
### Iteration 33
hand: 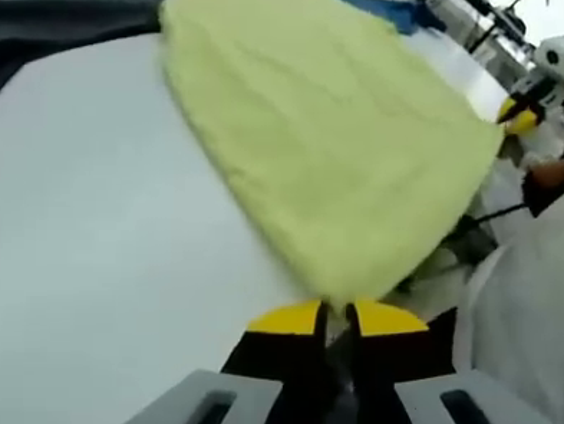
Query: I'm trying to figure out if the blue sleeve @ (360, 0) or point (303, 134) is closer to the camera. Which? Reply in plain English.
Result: That would be point (303, 134).

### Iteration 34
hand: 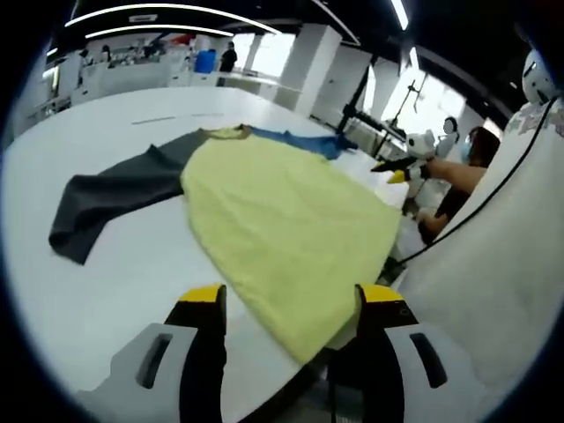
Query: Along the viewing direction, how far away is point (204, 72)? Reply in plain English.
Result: Point (204, 72) sits about 1.921 meters away.

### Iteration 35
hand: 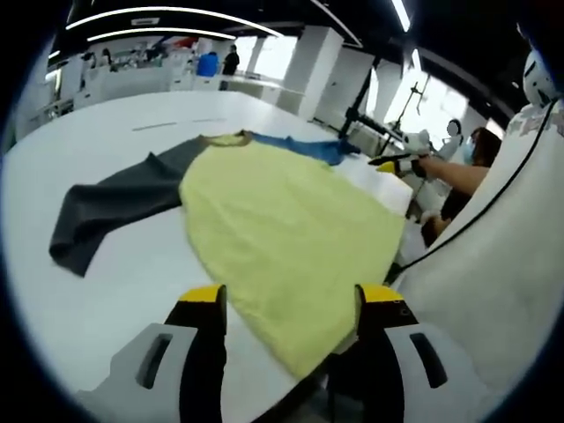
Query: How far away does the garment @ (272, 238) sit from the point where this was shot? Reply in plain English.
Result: About 0.223 meters.
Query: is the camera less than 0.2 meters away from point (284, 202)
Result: nope
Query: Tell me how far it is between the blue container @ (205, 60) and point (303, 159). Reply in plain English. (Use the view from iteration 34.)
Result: Straight line: 2.643 meters.

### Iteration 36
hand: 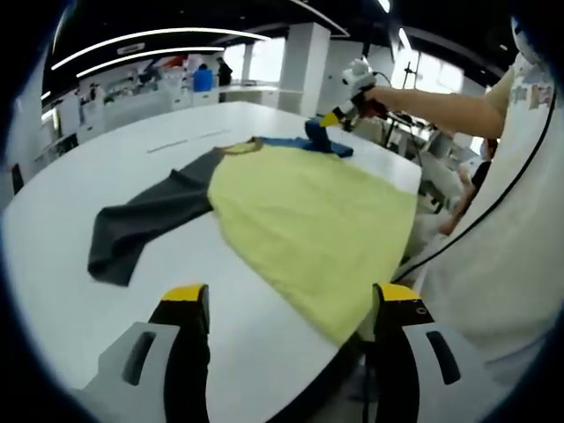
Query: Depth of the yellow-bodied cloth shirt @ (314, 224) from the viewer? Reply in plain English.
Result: It's 0.259 meters away.
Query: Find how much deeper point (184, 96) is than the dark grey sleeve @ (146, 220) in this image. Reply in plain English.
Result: Point (184, 96) sits 1.566 meters further back.
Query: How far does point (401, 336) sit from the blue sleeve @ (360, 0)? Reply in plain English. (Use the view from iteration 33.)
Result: Around 0.512 meters, point to point.
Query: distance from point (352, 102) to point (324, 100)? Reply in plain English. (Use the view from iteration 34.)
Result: roughly 4.260 meters
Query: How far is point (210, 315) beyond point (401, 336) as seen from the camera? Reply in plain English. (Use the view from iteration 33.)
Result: Something like 0.038 meters.
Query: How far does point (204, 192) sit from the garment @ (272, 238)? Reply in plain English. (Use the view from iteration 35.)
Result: They're about 0.115 meters apart.
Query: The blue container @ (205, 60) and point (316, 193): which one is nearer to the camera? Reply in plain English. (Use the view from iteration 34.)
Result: Looks like point (316, 193).
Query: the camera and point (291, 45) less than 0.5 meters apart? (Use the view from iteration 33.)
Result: yep
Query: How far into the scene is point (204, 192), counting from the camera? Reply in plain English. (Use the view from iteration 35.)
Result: 0.239 meters, roughly.
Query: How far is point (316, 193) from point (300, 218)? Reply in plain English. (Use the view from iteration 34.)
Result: About 0.079 meters.
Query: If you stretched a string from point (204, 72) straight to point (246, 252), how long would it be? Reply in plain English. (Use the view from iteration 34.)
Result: It's about 2.835 meters.
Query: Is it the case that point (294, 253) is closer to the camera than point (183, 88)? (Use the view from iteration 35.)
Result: yep
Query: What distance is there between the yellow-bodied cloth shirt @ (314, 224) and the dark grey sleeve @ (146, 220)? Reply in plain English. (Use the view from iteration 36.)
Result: That's roughly 0.243 meters.
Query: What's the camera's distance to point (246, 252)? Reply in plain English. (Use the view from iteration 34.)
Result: Somewhere near 0.187 meters.
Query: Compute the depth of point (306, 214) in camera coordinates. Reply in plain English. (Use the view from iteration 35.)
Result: I'd say 0.280 meters.
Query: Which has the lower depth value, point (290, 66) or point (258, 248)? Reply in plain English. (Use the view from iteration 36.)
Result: The closer one is point (258, 248).
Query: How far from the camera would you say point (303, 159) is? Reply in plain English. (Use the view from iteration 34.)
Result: Maybe 0.409 meters.
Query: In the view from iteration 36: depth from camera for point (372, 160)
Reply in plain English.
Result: The depth is 0.515 meters.
